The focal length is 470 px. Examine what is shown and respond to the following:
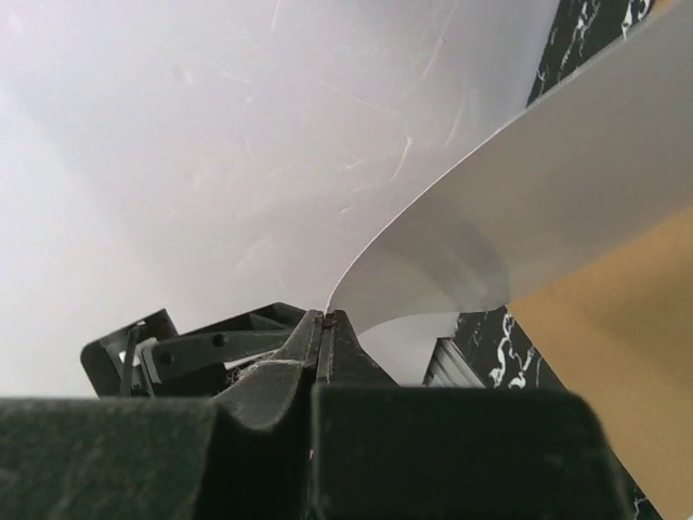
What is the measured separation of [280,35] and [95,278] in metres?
0.360

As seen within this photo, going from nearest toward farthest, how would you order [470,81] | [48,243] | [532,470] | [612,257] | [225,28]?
[532,470]
[612,257]
[225,28]
[48,243]
[470,81]

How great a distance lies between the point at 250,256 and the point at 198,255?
64 mm

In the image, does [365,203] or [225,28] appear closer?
[225,28]

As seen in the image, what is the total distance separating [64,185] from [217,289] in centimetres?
21.0

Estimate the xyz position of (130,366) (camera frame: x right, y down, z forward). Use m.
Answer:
(-0.157, 0.078, 0.340)

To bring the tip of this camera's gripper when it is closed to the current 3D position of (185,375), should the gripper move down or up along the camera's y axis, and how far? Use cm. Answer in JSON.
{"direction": "down", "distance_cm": 5.1}

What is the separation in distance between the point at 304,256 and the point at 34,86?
0.348 m

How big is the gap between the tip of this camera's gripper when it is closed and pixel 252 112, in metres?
0.442

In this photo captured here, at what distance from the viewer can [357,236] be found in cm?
63.4

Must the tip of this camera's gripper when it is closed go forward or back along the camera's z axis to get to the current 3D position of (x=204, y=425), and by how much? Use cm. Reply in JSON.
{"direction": "back", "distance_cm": 11.5}

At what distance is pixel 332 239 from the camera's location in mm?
627

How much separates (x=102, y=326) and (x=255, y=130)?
317mm

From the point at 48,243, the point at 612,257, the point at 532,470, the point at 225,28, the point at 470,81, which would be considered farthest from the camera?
the point at 470,81

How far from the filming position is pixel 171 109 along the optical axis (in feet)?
1.688

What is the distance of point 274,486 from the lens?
55mm

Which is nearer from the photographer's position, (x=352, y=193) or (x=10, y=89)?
(x=10, y=89)

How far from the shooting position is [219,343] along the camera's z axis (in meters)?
0.290

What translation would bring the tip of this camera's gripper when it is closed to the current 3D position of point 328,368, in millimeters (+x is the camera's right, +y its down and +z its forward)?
(4, 3, -56)

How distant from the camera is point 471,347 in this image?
67.2cm

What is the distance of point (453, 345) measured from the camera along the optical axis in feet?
2.363

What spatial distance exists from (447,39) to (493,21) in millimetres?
61

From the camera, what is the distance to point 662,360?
0.400 metres

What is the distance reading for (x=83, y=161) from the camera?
20.26 inches

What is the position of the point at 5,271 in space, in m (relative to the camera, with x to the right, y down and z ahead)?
(-0.396, 0.013, 0.542)

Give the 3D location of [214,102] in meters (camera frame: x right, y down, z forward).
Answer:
(-0.146, -0.175, 0.522)

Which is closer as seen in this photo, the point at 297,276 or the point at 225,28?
the point at 225,28
